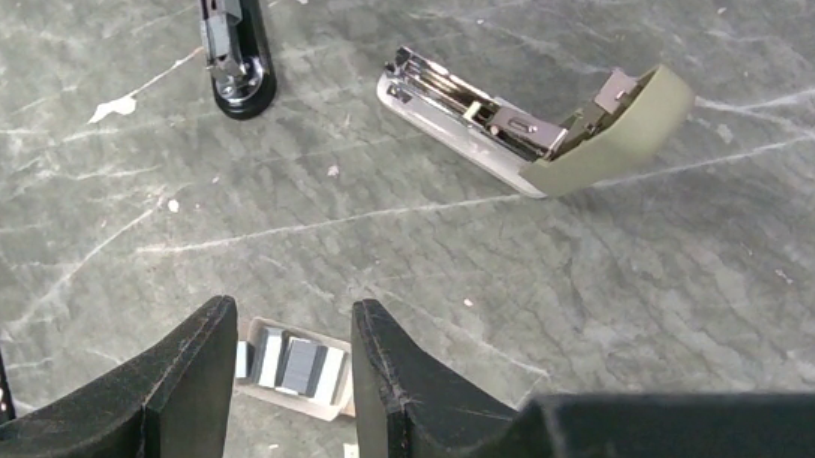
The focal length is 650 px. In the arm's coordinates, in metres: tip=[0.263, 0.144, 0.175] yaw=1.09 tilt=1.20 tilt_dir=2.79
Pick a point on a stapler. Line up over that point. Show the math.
Stapler: pixel (550, 157)
Spot straight below the gripper: (419, 377)
Gap right in the image ≈ 0.066 m
Gap up in the image ≈ 0.081 m
Image right, in the arm's axes = (cos(yaw), sin(yaw)) = (cos(1.09), sin(1.09)) = (0.462, 0.887)
Image up, in the arm's axes = (-sin(yaw), cos(yaw)) = (-0.887, 0.462)
Move = gap right * image right + gap up * image up = 0.066 * (0.462, 0.887) + 0.081 * (-0.887, 0.462) = (-0.041, 0.096) m
Goal = tip + move = (0.263, 0.144) + (-0.041, 0.096) = (0.222, 0.240) m
Distance to move = sqrt((-0.041)^2 + 0.096^2) = 0.104 m
Lined up before the move (within 0.02 m)? 0.104 >= 0.02, so no
